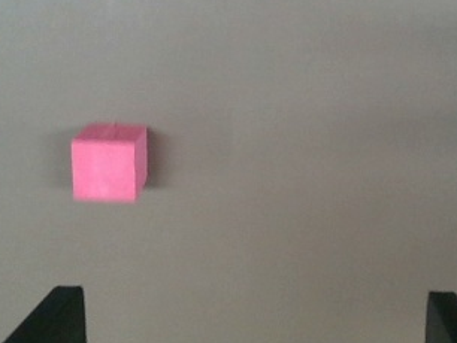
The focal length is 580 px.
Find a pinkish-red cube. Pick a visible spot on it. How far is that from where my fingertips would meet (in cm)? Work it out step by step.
Where the fingertips would meet: pixel (256, 323), depth ≈ 16.4 cm
Pinkish-red cube: pixel (111, 172), depth ≈ 55.1 cm
Forward = object depth - fingertip depth = 55.1 - 16.4 = 38.7 cm
Right of the fingertips ≈ -16.3 cm
Down from the fingertips ≈ 0.2 cm
Straight-line distance = √(forward² + right² + down²) = √(38.7² + (-16.3)² + 0.2²) = 42.0 cm
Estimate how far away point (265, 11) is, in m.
0.582
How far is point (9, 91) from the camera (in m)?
0.586
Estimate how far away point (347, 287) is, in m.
0.659
